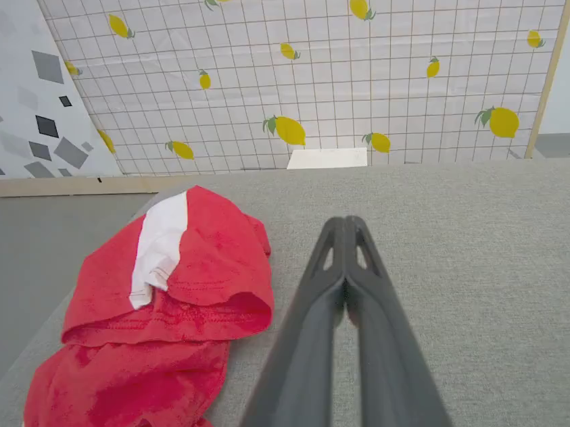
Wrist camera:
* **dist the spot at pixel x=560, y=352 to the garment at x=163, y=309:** 27.6 centimeters
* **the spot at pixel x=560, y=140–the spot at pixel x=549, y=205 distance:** 96.8 centimeters
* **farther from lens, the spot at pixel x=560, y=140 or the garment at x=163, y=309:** the spot at pixel x=560, y=140
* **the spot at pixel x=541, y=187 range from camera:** 35.1 centimeters
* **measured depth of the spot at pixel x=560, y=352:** 20.7 centimeters
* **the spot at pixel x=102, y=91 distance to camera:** 100.4 centimeters
